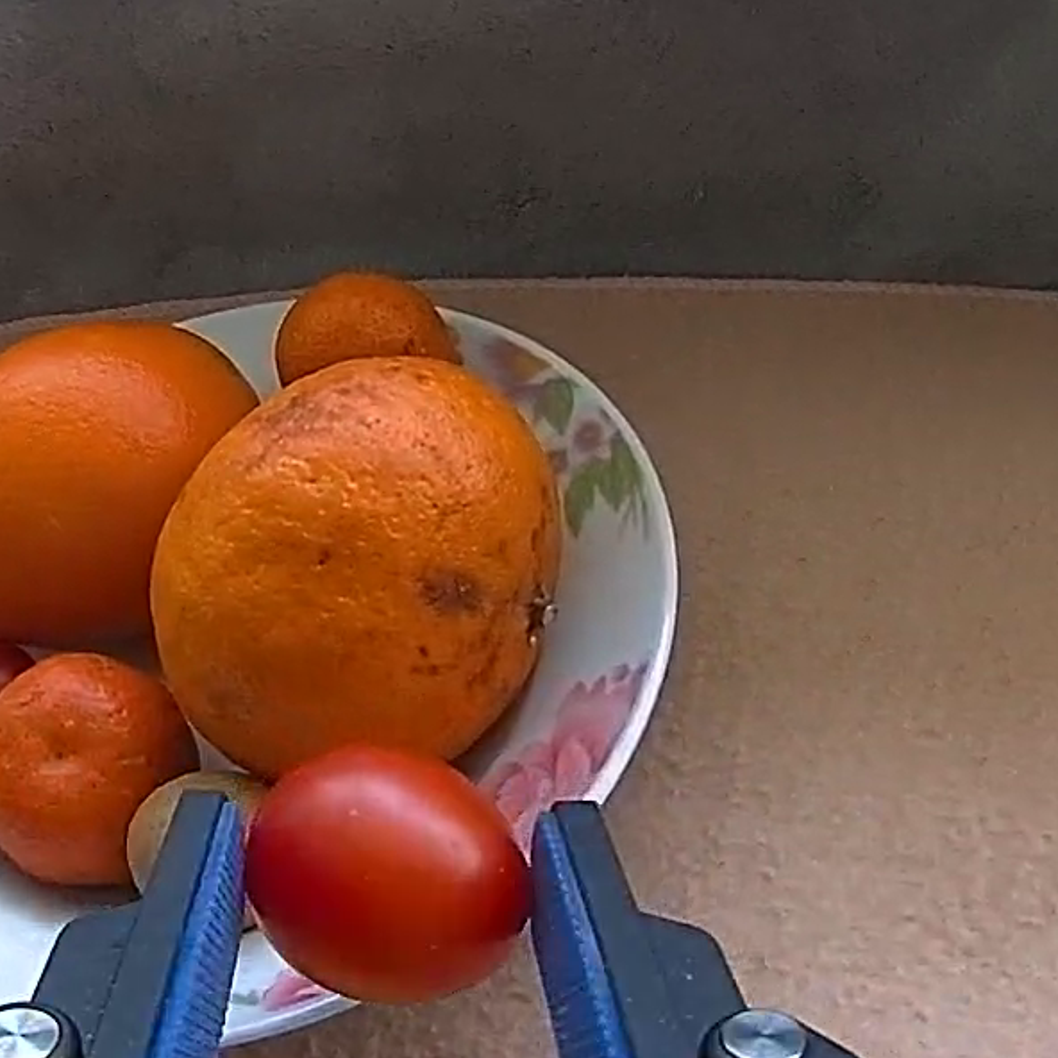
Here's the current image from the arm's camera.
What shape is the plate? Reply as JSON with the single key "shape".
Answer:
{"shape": "round"}
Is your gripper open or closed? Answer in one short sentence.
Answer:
My gripper is partly open, with its jaws apart on either side of a red object.
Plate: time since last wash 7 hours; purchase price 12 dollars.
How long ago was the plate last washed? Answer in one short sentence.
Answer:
The plate was last washed 7 hours ago.
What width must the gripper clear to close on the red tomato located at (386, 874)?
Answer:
~0.029 m.
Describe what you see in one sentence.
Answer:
A gripper's two jaws are around a smooth red tomato-like fruit, in front of a white floral plate holding several orange fruits on a brown surface.
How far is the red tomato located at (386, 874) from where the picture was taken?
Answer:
~0.112 m.
